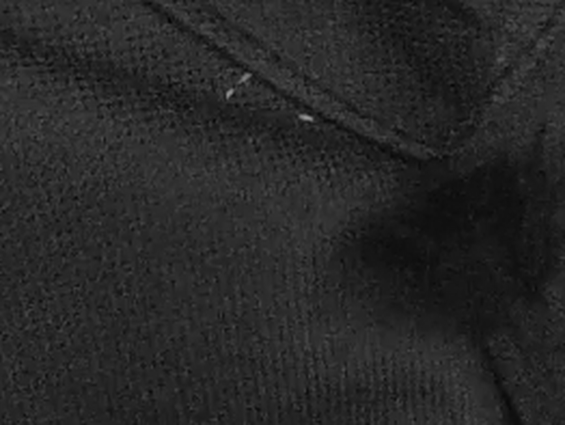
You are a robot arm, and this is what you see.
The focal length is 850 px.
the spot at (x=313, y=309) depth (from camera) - 108 millimeters
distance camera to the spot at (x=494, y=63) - 108 millimeters
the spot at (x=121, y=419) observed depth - 105 millimeters
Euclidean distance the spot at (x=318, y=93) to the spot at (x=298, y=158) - 8 millimeters
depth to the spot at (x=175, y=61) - 99 millimeters
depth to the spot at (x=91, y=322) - 104 millimeters
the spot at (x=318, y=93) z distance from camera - 103 millimeters
